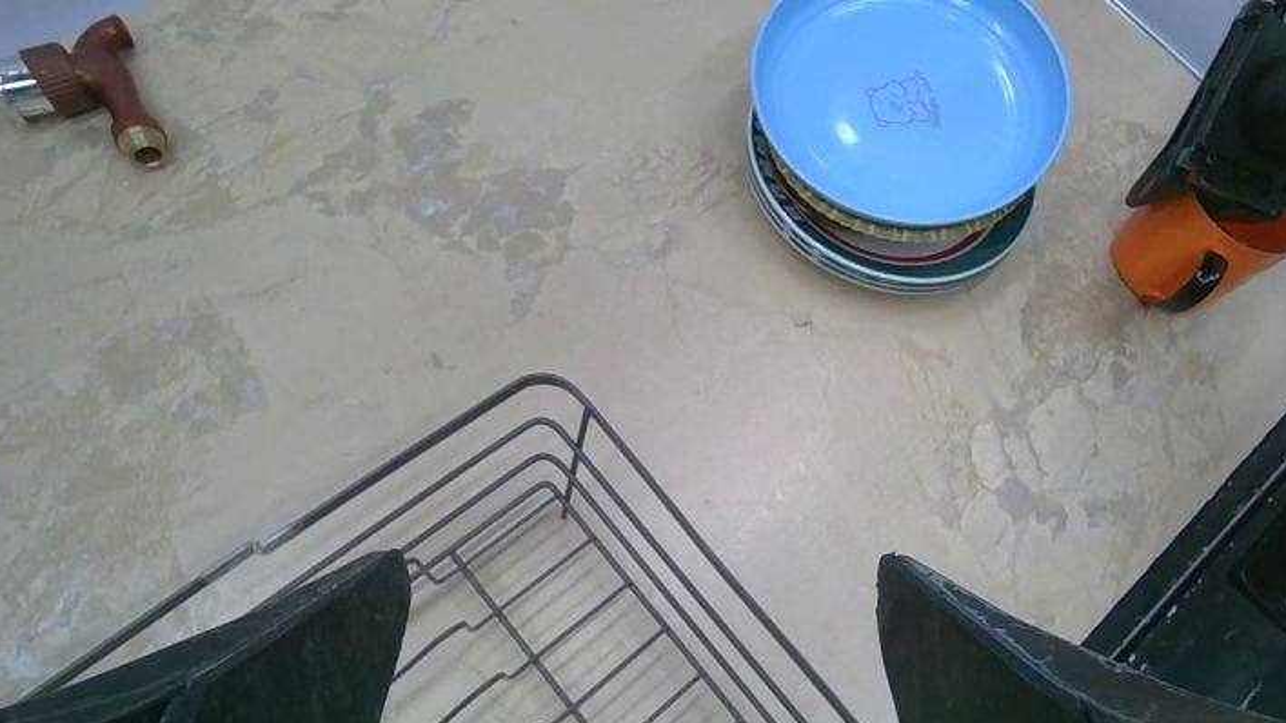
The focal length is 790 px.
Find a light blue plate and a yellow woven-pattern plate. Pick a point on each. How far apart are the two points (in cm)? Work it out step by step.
Light blue plate: at (910, 89), depth ≈ 50.7 cm
Yellow woven-pattern plate: at (901, 235), depth ≈ 47.1 cm
Difference across the image ≈ 10.6 cm
Depth difference = 50.7 - 47.1 = 3.6 cm
Total distance = √(difference across the image² + depth difference²) = √(10.6² + 3.6²) = 11.2 cm
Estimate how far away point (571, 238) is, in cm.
50.5
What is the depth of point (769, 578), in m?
0.448
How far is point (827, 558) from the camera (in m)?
0.457
